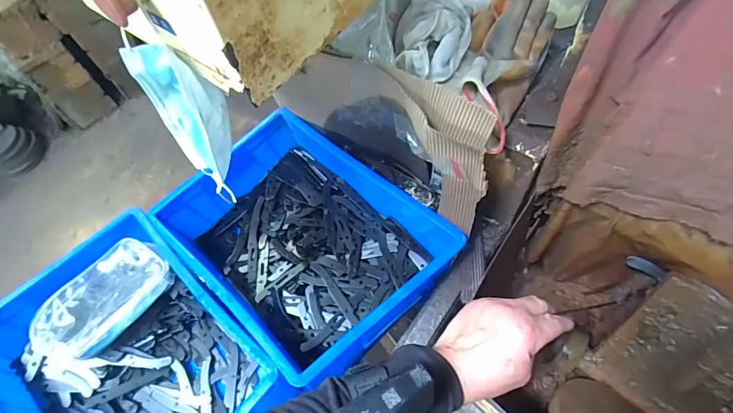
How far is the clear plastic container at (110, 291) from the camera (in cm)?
62.4
